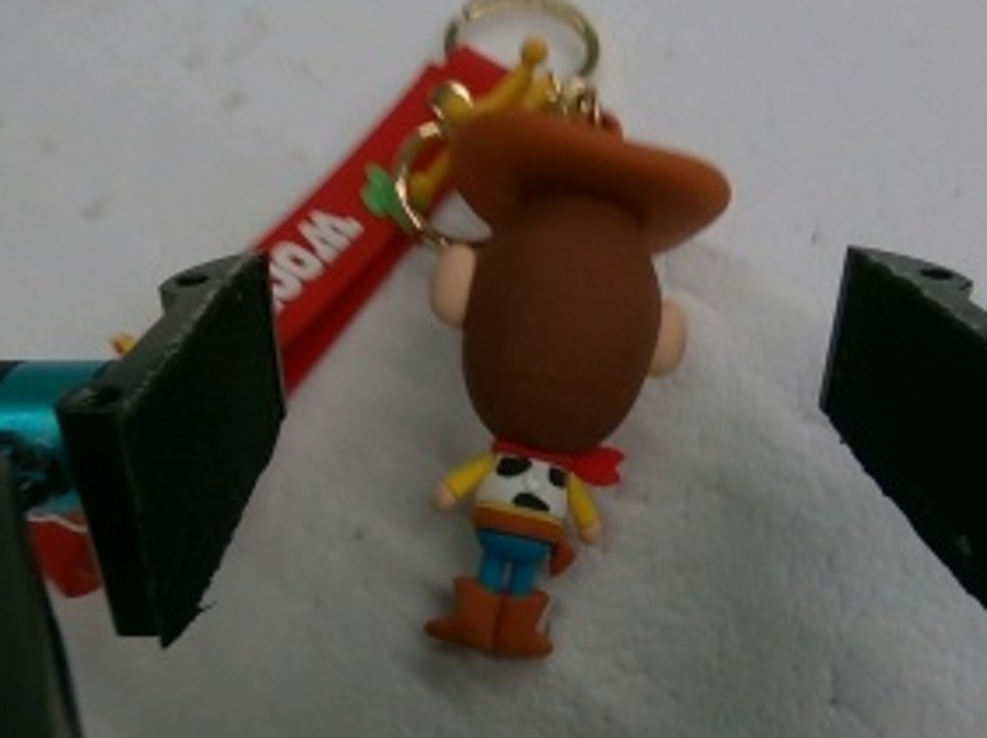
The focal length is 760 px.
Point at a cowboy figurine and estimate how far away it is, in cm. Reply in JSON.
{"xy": [589, 201], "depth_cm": 10.2}
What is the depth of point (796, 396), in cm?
11.4
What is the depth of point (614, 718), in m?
0.09
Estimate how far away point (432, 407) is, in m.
0.11
